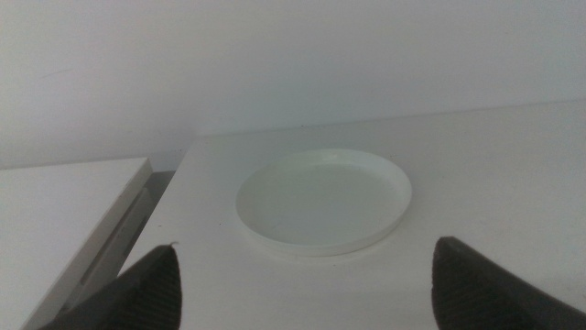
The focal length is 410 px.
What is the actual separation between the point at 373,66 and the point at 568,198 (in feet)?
0.953

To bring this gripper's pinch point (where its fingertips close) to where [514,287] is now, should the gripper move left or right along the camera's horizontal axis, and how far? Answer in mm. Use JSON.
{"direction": "right", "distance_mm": 42}

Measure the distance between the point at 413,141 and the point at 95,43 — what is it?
0.452m

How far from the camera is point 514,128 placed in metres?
0.542

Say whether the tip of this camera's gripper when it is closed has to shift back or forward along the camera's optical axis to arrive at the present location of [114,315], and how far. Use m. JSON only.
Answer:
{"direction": "back", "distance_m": 0.038}

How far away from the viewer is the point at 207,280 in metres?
0.366

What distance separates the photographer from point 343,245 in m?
0.358

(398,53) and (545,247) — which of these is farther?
(398,53)

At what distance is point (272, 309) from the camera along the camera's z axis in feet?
1.080

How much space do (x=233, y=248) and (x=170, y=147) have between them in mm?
308

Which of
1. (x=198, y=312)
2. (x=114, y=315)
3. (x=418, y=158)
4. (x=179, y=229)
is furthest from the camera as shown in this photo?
(x=418, y=158)

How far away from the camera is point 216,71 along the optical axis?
590mm

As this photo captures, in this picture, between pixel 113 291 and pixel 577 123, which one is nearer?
pixel 113 291

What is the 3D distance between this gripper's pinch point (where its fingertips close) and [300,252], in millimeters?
252

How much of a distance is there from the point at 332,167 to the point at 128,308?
431 mm

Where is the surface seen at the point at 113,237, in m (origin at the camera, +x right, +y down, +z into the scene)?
(-0.207, 0.084, 0.484)

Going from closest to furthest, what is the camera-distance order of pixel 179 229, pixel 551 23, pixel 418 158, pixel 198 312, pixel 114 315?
pixel 114 315 → pixel 198 312 → pixel 179 229 → pixel 418 158 → pixel 551 23

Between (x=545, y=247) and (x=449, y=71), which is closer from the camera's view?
(x=545, y=247)

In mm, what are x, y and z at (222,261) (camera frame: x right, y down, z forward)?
(-65, 89, 385)

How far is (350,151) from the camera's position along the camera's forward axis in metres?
0.502

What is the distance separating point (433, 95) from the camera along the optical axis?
0.600 m

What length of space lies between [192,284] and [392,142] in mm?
318

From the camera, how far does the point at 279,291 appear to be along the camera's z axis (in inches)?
13.57

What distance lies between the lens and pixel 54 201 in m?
0.523

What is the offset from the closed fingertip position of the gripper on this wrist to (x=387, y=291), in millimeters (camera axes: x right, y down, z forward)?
(72, 69, 211)

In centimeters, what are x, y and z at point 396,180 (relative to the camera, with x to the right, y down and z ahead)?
(11.2, 1.6, 45.1)

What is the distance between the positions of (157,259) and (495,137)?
51.8 cm
